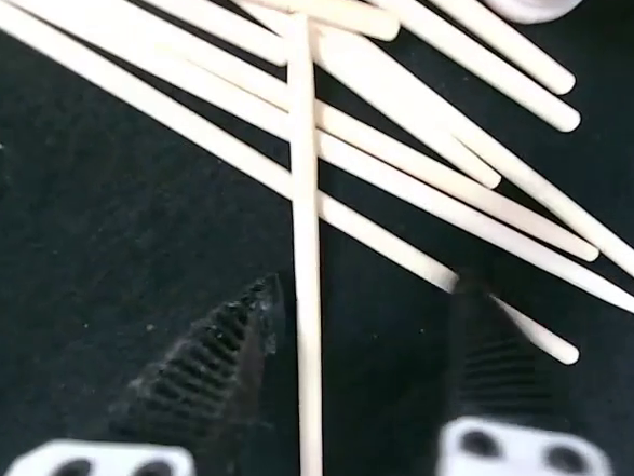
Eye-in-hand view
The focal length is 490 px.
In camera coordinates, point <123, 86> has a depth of 4 inches.
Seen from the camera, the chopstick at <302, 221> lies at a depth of 5 inches.
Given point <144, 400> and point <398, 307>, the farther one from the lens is point <398, 307>.
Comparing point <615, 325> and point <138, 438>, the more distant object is point <615, 325>.
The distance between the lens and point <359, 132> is 5 inches.
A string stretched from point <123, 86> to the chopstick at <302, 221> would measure 2 inches.
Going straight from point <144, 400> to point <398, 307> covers 3 inches.
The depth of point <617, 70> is 5 inches.
